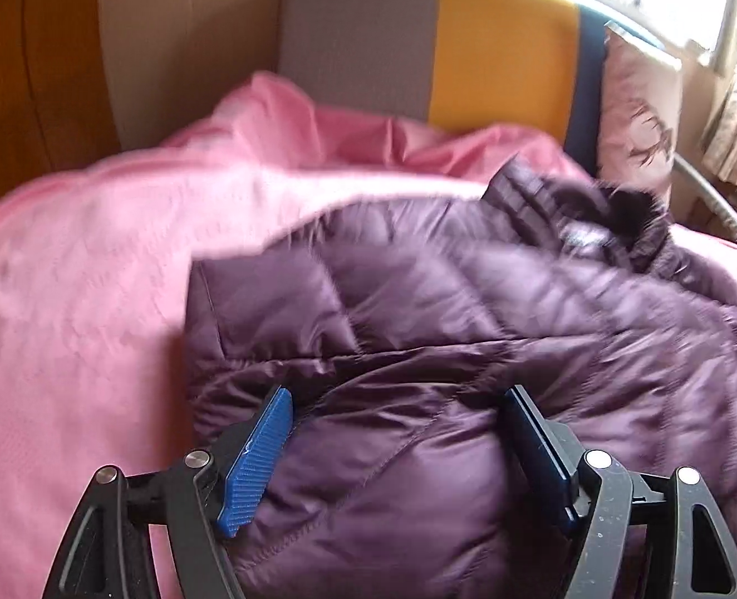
- What's the distance from my viewpoint to the point at [499, 493] (m)?
- 0.089 meters
- Based on this photo, what's the distance between the point at [504, 472] and the point at [499, 493] (m)?
- 0.008 meters
- What distance separates the point at [615, 380] from the camera (m)?
- 0.109 meters
- What's the camera depth reading for the point at [491, 103] (m)?
- 0.721 meters
- Quick sanity check: the point at [172, 259] more than 0.5 meters out from the camera? Reply YES or NO.
- NO
- Range to the point at [327, 502] (m)?
- 0.094 meters
- i need the depth for the point at [504, 472]
(Unit: m)
- 0.094 meters
- Distance of the point at [519, 322] from camera < 0.2 meters? Reply YES or NO.
- YES
